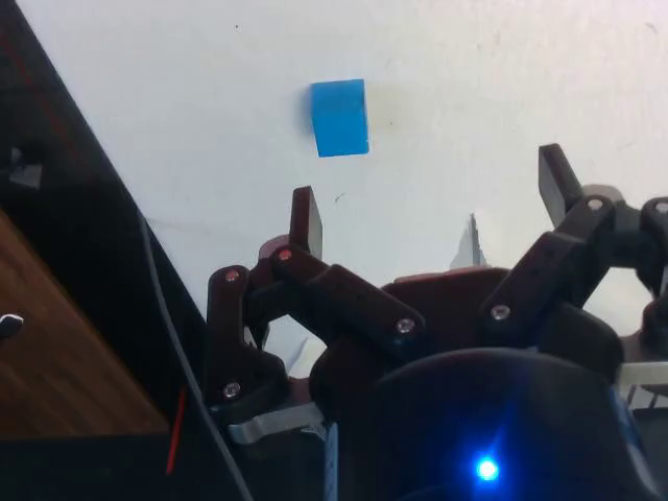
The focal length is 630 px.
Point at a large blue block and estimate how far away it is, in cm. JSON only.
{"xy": [339, 117], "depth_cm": 57.1}
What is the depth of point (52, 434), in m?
1.282
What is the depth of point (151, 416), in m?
1.219
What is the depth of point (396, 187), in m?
0.702
